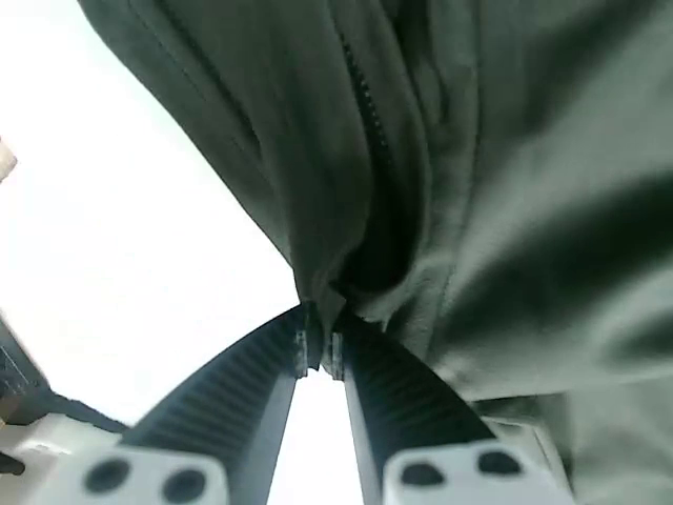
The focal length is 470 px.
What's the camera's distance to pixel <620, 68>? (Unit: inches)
About 4.3 in.
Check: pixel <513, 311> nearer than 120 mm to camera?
no
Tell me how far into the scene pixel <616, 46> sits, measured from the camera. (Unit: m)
I'd say 0.106 m.
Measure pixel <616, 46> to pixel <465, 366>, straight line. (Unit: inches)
Straight line: 4.1 in.
